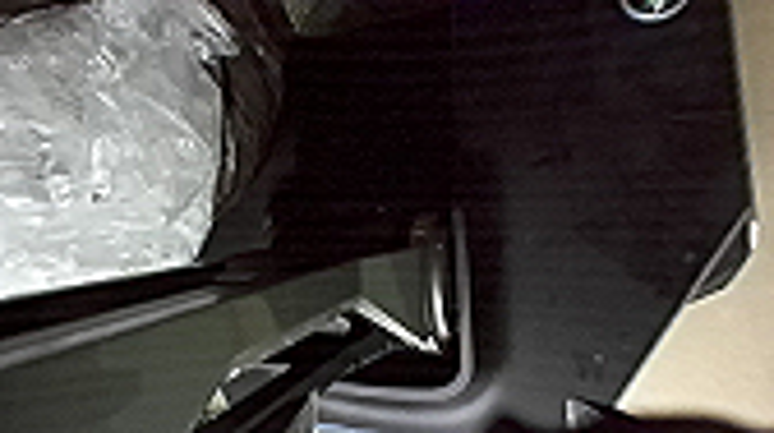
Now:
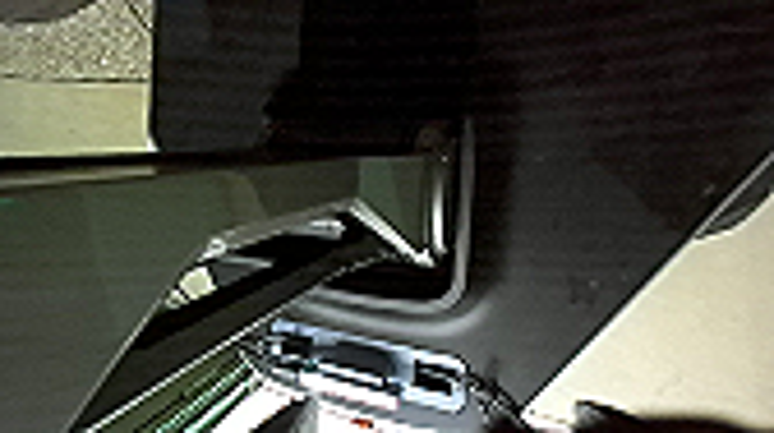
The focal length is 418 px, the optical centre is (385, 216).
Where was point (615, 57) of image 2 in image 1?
[582, 145]
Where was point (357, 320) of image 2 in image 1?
[370, 413]
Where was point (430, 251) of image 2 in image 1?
[435, 337]
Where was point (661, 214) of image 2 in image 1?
[649, 283]
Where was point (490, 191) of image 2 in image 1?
[486, 272]
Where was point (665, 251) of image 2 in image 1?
[661, 319]
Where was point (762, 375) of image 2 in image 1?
out of view
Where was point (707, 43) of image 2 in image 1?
[660, 128]
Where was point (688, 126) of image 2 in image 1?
[659, 201]
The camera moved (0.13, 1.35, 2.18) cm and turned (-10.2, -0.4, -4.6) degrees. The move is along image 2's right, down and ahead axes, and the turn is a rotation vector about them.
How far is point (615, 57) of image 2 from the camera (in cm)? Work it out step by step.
Match in image 1: (582, 145)
Lens distortion: small
Without the rotation = (582, 145) rotated by (10.2, 0.4, 4.6) degrees = (603, 82)
Shift in y = 82 - 57 = 25 px
Pixels from centre = 82 - 216 = -134 px
Depth = (focal length · move down - pixels from centre · move ahead) / shift = (418 · 1.35 - (-134) · 2.18) / 25 = (564.3 - (-292.12)) / 25 = 856.42 / 25 = 34.3 cm
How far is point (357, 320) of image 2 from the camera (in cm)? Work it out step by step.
Match in image 1: (370, 413)
Lens distortion: small
Without the rotation = (370, 413) rotated by (10.2, 0.4, 4.6) degrees = (362, 327)
Shift in y = 327 - 320 = 7 px, too small to triangulate
Depth ≈ 47.2 cm
